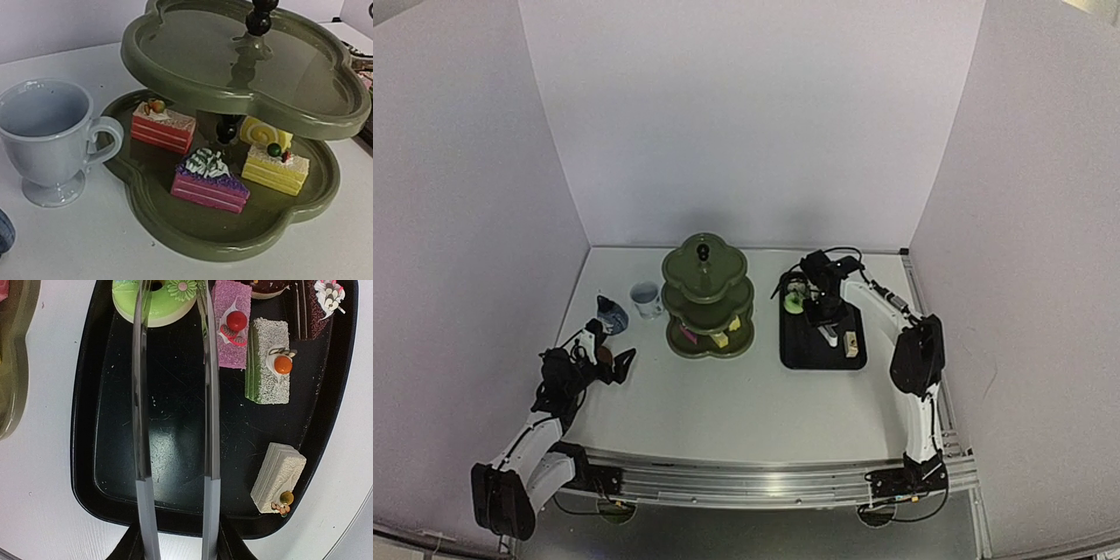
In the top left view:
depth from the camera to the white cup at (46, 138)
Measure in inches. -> Roughly 9.5in from the viewpoint.
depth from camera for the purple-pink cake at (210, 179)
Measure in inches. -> 12.8in from the camera.
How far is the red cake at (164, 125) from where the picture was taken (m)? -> It's about 0.363m away.
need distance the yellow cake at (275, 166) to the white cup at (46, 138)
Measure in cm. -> Roughly 22.1cm.
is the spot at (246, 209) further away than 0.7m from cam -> no
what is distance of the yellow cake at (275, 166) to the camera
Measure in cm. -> That's 34.7cm.
